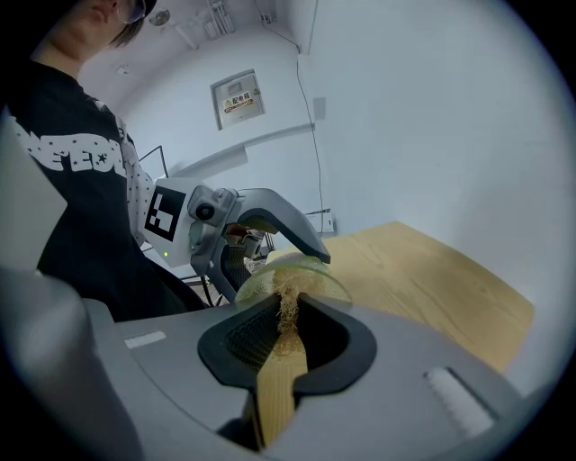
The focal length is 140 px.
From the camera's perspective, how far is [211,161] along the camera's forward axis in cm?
122.4

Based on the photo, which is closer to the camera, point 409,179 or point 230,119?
point 409,179

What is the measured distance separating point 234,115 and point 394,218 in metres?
1.511

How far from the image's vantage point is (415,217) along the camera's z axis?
0.432 m

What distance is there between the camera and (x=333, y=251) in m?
0.476

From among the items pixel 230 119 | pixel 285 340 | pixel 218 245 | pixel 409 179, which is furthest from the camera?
pixel 230 119

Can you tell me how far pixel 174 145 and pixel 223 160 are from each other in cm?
61.8

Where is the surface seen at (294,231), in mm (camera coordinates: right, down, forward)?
(4, 3, 117)

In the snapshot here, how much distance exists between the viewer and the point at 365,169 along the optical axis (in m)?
0.696

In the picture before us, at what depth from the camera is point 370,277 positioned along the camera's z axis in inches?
12.46

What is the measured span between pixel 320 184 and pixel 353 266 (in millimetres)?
1015

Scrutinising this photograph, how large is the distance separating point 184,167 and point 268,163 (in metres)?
0.897

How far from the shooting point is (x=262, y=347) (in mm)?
74

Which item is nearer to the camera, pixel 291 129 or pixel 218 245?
pixel 218 245

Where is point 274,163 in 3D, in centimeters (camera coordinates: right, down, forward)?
(-14.0, -59.6, 118.6)

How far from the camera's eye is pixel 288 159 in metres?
1.173

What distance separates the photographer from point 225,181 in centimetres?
129.5

